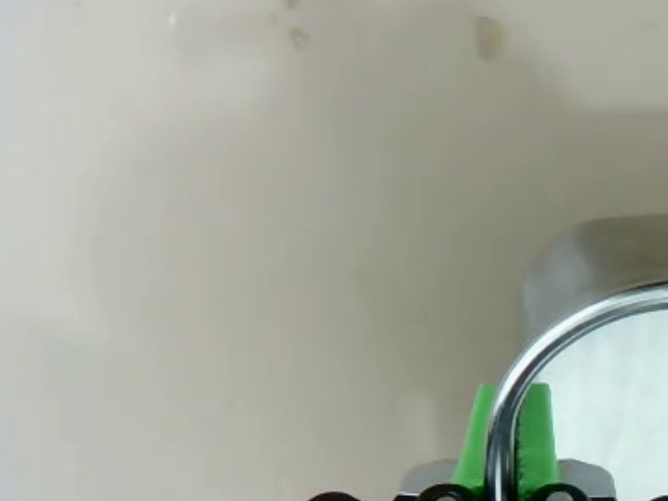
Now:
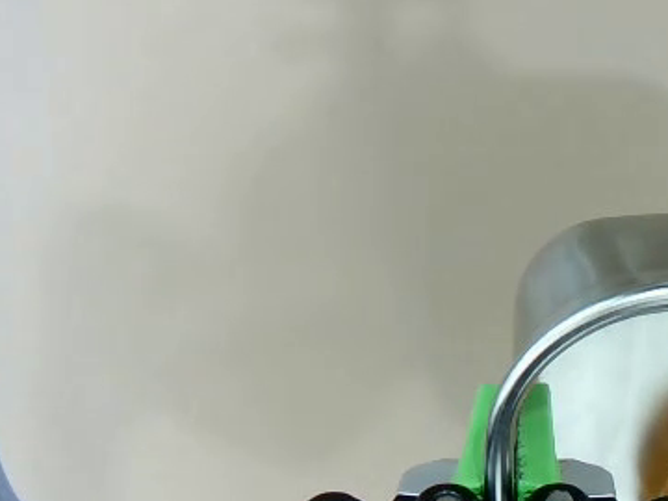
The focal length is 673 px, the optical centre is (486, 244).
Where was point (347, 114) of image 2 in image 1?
[328, 379]
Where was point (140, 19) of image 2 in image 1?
[9, 249]
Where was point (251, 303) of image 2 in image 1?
out of view
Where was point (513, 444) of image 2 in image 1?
on the gripper
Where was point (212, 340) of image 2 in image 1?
out of view
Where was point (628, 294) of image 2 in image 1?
moved
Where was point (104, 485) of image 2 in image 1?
out of view
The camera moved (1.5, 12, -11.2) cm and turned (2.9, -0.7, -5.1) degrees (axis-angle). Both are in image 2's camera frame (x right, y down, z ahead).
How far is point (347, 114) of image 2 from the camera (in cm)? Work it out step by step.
Same point in image 1: (328, 379)
Lens distortion: small
Corrected for the turn = (328, 379) rotated by (-2.9, 0.7, 5.1) degrees = (322, 400)
Disparity in y = 400 - 114 = 286 px
Pixels from centre = 400 - 244 = 156 px
Depth = (focal length · move down - pixels from centre · move ahead) / disparity = (673 · 12 - 156 · (-11.2)) / 286 = (8076 - (-1747.2)) / 286 = 9823.2 / 286 = 34.3 cm
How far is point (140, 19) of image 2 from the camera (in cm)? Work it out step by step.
Same point in image 1: (9, 249)
Lens distortion: too large to triangulate
Depth by eye ≈ 32.0 cm
